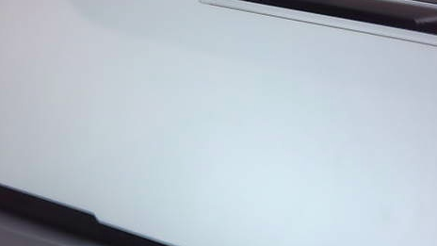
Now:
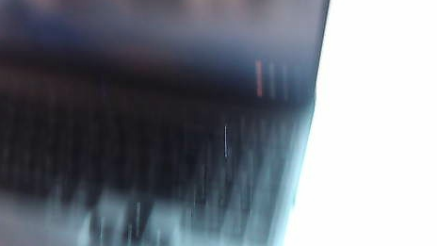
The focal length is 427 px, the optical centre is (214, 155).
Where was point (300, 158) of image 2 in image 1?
out of view
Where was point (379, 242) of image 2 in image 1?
out of view
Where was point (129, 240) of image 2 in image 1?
out of view
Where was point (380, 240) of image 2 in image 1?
out of view
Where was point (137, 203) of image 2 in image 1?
out of view
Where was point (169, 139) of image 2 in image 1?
out of view
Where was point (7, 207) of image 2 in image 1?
out of view
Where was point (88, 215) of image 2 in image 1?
out of view
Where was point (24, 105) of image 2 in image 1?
out of view
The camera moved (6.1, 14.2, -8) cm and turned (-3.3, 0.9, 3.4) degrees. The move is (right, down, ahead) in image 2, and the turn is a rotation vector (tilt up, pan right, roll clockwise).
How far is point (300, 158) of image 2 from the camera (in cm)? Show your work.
In image 1: out of view, so can't triangulate
Estimated depth ≈ 31.2 cm
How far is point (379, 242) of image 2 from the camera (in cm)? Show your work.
In image 1: out of view, so can't triangulate
Estimated depth ≈ 29.6 cm
